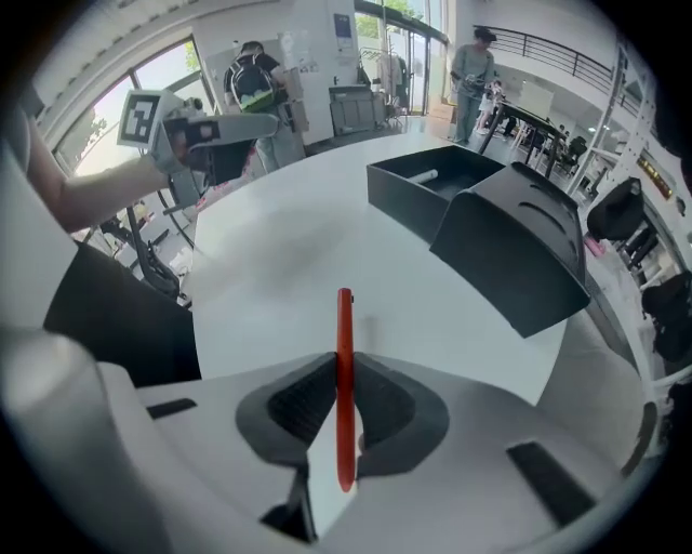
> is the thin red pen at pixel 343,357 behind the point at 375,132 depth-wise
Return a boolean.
false
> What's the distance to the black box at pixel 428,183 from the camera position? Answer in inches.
10.0 inches
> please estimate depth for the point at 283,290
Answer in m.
0.174 meters
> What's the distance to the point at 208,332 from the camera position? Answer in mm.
155 millimeters
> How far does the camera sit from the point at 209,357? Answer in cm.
13.9 centimeters
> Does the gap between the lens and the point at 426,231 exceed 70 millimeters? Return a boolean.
true
